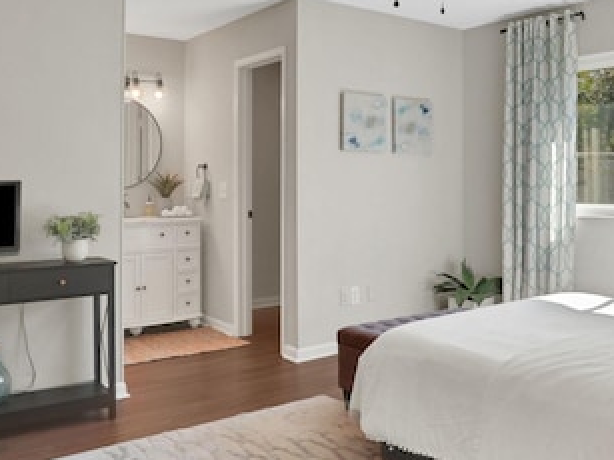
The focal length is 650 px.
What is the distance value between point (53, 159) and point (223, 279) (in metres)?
2.17

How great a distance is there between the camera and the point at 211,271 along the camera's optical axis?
575 centimetres

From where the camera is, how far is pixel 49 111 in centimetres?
369

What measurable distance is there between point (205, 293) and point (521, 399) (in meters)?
3.94

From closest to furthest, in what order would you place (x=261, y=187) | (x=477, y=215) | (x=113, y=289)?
(x=113, y=289)
(x=477, y=215)
(x=261, y=187)

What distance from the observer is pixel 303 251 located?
185 inches

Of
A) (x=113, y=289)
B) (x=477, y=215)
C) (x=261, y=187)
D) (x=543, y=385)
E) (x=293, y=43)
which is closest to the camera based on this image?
(x=543, y=385)

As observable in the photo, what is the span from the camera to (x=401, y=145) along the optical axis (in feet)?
17.1

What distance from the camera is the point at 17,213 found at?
11.4ft

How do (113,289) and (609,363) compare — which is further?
(113,289)

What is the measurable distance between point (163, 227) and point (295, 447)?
286cm

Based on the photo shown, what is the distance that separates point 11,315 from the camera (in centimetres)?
366

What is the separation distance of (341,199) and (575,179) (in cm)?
175

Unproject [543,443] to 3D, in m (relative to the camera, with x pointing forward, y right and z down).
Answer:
(2.20, 0.79, 0.70)

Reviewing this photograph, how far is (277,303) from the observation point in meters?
6.85

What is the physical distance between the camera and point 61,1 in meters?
3.68

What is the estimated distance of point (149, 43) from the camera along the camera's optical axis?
5.90 m

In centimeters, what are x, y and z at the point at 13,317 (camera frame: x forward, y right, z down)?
(366, -159, 46)

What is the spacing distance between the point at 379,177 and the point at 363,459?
2.55m

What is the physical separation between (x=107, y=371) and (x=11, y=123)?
151 cm

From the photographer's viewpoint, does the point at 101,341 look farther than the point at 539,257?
No

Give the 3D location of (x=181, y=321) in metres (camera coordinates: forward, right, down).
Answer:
(5.78, -1.08, 0.77)
